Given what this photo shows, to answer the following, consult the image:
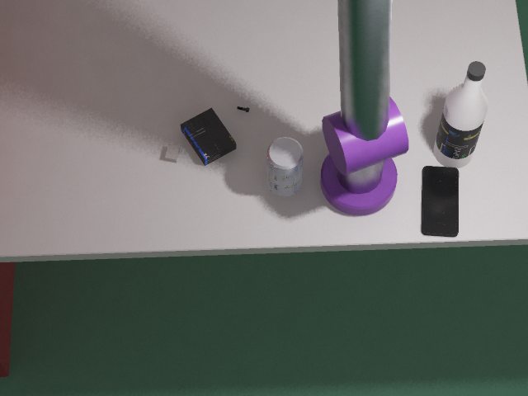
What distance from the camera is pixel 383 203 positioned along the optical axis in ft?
7.688

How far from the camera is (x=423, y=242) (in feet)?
7.682

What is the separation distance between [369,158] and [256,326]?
90.7cm

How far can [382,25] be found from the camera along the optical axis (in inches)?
76.57

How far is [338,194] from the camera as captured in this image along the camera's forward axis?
7.685 ft

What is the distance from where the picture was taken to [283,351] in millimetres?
2963

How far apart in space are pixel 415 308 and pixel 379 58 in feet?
3.708

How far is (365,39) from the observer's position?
1.957 m

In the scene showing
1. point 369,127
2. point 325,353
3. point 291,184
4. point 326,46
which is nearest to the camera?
point 369,127

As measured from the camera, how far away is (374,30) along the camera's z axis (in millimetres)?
1946

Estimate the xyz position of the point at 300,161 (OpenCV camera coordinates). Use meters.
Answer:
(0.066, -0.066, 2.279)

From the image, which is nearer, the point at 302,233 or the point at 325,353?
the point at 302,233

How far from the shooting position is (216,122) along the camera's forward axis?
2.419 metres

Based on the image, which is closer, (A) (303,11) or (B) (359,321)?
(A) (303,11)

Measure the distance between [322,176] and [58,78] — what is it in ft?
1.858

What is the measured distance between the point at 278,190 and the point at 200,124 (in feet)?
0.672

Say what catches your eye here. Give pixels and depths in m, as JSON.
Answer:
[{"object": "box", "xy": [208, 136], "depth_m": 2.406}, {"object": "block", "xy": [172, 153], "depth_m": 2.404}]

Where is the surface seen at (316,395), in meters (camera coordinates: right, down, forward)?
(0.121, 0.457, 2.916)
